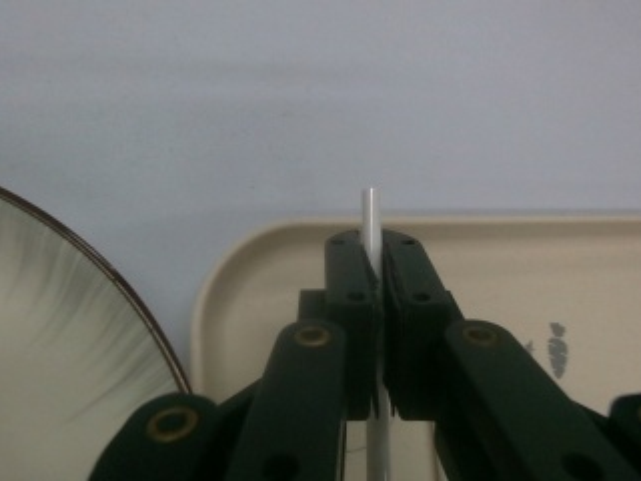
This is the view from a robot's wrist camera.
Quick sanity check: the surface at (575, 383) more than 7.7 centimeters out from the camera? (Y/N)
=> Y.
